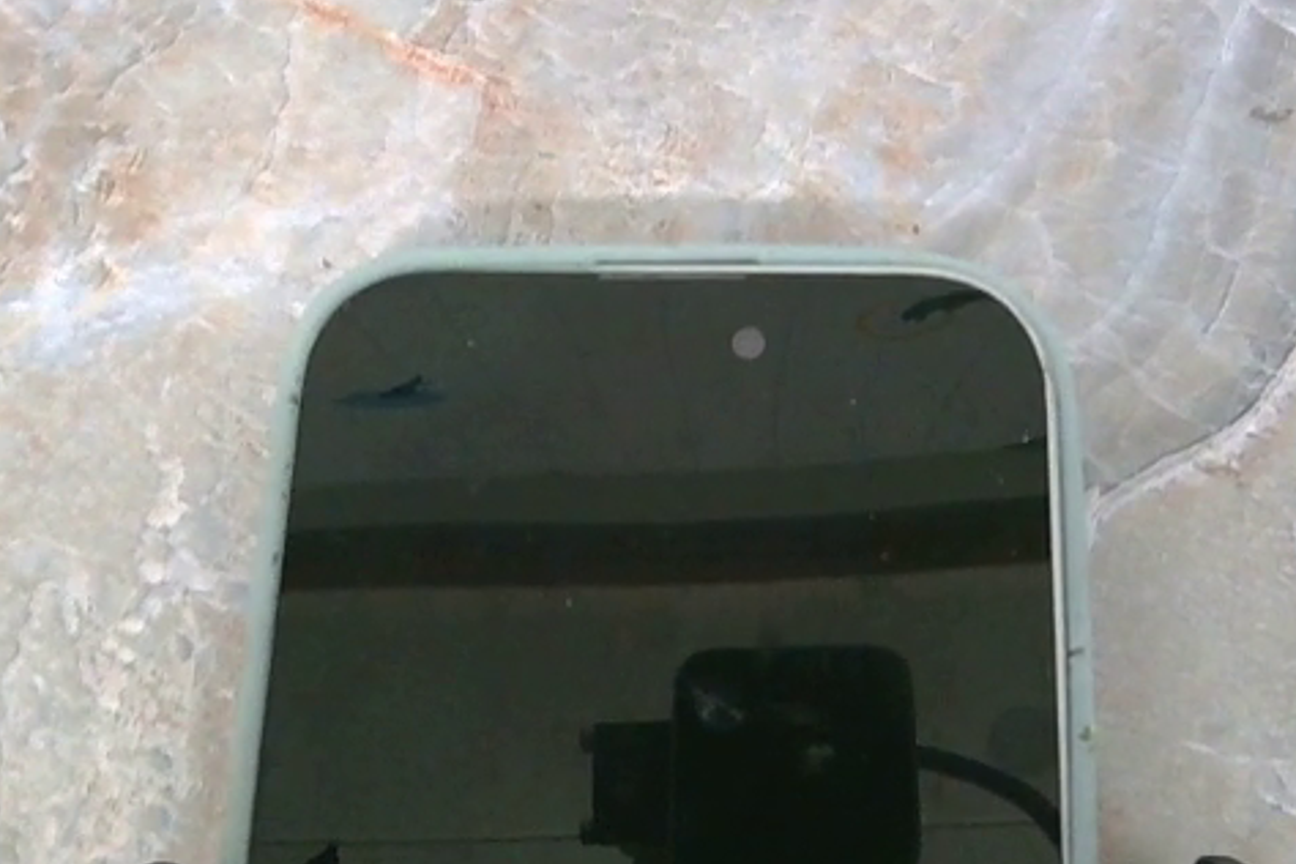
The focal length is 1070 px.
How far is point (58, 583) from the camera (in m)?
0.112
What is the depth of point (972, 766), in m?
0.090
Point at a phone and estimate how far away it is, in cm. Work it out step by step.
Pixel: (654, 698)
Endpoints: (250, 720), (1086, 720)
Size in pixels = 1086 - 250 = 836 px
Actual size: about 7.2 cm
Distance = focal length * actual size / size in pixels = 1070 * 7.2 / 836 = 9.2 cm
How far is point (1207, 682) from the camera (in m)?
0.103
